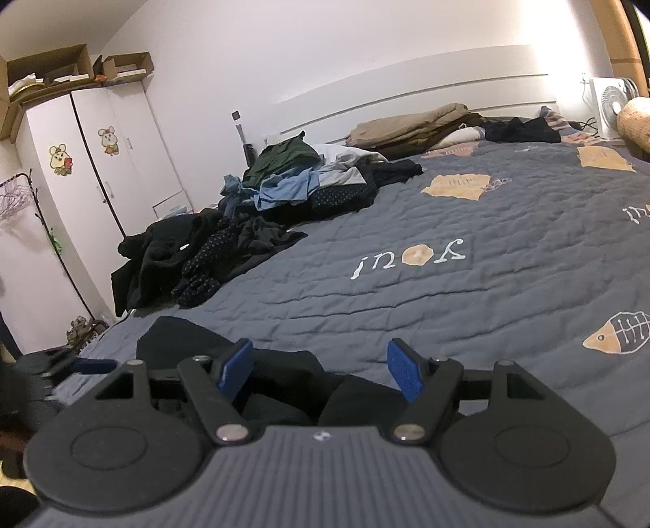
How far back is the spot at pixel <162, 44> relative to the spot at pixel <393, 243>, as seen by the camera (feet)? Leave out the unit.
3.8
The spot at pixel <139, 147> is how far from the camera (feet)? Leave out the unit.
6.6
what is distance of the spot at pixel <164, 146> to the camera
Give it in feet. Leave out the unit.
7.4
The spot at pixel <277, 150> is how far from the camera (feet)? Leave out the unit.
3.7
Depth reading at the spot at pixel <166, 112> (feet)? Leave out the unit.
6.9
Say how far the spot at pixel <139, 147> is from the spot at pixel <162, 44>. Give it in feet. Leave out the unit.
3.1
